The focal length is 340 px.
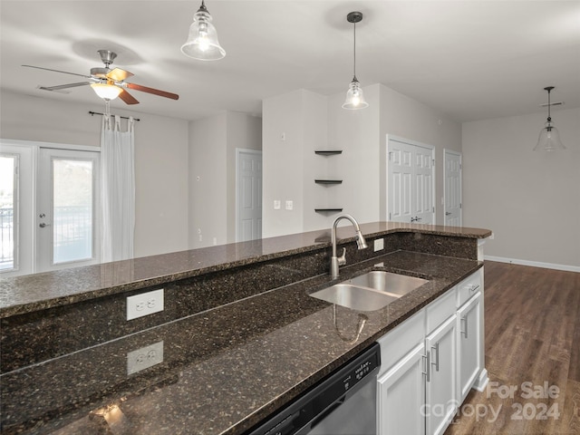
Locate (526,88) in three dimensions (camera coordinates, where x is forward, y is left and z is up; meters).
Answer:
(4.39, -3.06, 1.67)

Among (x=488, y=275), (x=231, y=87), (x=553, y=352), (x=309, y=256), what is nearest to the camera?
(x=309, y=256)

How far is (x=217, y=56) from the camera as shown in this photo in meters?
1.86

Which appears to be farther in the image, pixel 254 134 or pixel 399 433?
pixel 254 134

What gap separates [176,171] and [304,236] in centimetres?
471

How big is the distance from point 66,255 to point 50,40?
126 inches

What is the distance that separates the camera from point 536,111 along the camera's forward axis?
18.3ft

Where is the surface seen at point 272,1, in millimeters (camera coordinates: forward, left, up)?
(2381, 124, 1513)

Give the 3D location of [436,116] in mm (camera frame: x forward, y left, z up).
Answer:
(5527, -2378, 1642)

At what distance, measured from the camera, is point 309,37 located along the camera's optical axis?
2924 millimetres

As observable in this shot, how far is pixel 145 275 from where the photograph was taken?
1.17 meters

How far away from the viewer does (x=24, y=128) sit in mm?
4582

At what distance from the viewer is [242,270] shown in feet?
4.79

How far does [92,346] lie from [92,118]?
17.0 feet

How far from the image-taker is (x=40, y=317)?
934 mm

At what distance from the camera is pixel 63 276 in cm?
117

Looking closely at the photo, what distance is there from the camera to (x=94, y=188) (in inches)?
209

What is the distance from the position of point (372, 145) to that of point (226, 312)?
3423mm

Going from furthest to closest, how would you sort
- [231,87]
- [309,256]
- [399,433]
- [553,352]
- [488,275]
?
[488,275] → [231,87] → [553,352] → [309,256] → [399,433]

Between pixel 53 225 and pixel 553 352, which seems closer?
pixel 553 352

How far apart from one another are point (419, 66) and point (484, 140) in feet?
11.5

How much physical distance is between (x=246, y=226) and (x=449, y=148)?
384 centimetres

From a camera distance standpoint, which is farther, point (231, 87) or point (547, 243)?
point (547, 243)
